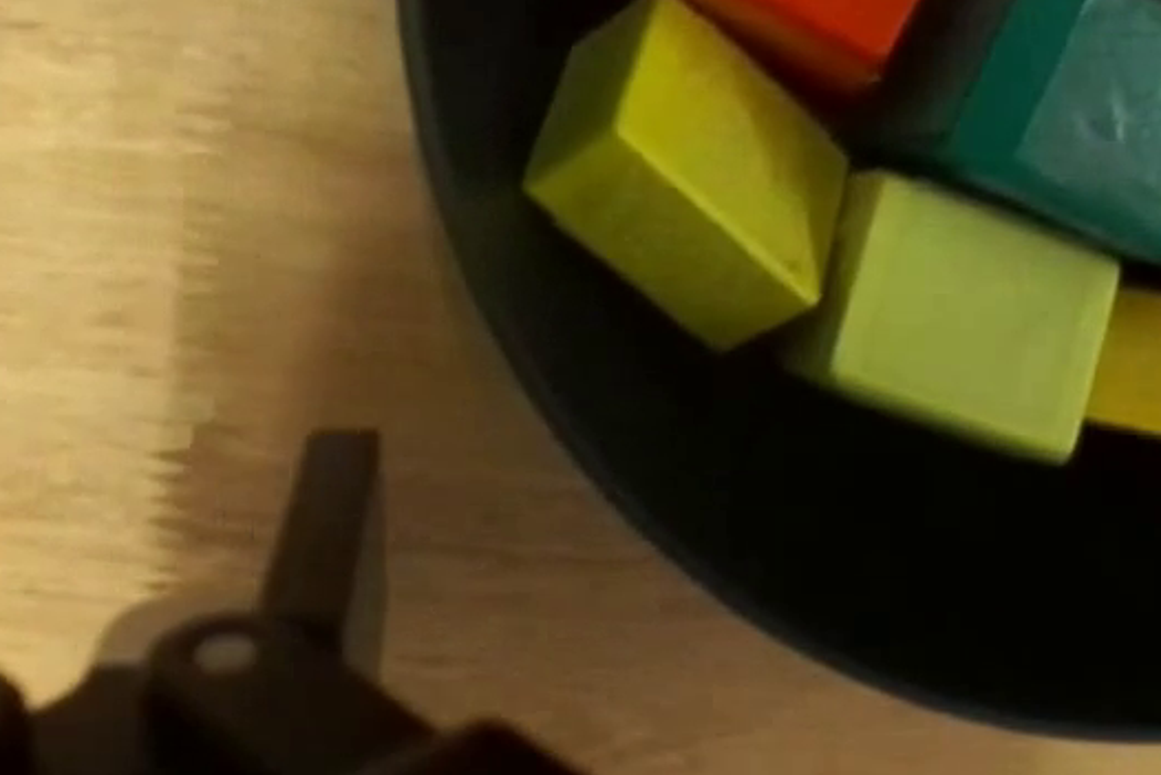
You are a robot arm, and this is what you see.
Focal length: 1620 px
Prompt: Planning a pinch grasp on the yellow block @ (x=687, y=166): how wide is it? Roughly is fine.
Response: Best guess: 41mm.

